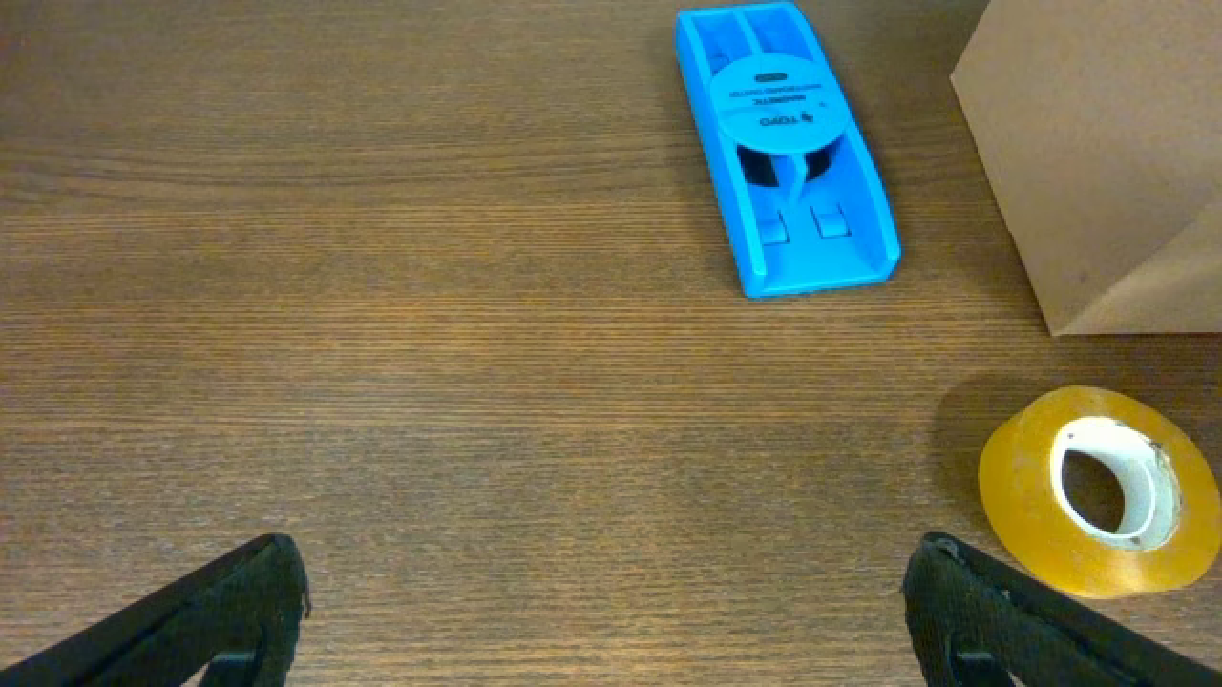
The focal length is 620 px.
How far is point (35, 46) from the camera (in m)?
0.310
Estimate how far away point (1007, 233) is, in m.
0.233
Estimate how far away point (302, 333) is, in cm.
22.3
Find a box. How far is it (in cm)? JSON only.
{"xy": [1089, 75], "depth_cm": 19.5}
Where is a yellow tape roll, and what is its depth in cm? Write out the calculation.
Position in the image: (1152, 556)
Edges: (1100, 390), (1100, 598)
Size in pixels = 598 − 390 = 208 px
Actual size ≈ 5.8 cm
Distance from the camera = focal length × actual size ÷ size in pixels = 620 × 5.8 ÷ 208 = 17.3 cm
